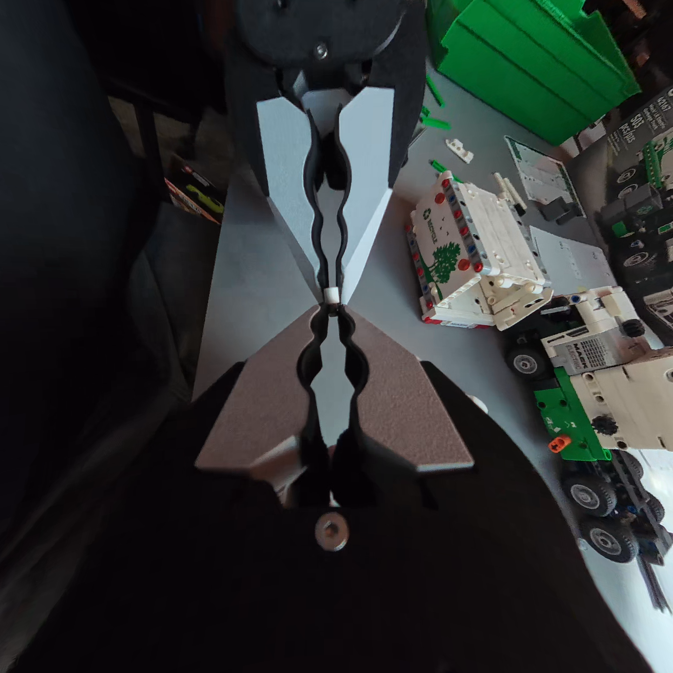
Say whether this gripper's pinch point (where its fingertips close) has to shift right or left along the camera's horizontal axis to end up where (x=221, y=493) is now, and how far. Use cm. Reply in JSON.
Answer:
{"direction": "left", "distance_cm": 2.3}

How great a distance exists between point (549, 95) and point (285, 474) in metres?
0.60

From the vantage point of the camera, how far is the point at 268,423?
74 millimetres

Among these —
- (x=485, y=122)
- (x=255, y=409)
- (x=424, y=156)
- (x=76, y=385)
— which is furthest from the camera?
(x=485, y=122)

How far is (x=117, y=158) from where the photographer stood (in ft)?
0.70

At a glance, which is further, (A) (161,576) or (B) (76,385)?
(B) (76,385)

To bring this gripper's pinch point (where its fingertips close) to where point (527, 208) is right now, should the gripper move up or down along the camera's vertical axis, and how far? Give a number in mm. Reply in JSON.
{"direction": "up", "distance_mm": 155}

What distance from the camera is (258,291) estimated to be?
0.603ft

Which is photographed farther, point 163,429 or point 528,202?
point 528,202

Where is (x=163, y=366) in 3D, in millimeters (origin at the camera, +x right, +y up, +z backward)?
(-158, -28, -259)

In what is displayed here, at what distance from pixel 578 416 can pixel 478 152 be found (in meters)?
0.34

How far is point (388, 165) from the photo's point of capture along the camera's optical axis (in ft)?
0.43

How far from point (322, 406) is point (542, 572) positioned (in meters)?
0.14

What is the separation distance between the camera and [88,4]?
0.21 metres

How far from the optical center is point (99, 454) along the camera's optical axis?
0.21m

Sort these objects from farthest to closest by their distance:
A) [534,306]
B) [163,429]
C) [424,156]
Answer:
[424,156] > [163,429] > [534,306]

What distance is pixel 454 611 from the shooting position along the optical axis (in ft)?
0.13

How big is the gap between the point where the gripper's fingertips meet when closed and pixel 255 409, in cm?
8.5

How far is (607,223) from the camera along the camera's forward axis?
1.381 ft

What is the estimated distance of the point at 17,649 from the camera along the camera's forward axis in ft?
0.58

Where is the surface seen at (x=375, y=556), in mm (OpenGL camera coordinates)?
(6, -36, -46)

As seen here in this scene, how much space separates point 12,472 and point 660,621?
0.47 m

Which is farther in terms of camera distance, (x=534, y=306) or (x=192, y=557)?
(x=534, y=306)

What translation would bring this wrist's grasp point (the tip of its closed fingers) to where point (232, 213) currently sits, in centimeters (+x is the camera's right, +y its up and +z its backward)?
(-7.1, 6.9, -4.2)

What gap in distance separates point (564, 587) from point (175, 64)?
388 millimetres

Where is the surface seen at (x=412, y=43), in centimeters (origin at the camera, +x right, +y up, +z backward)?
(3.3, 12.6, -12.2)

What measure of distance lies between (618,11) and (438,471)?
4.22 m
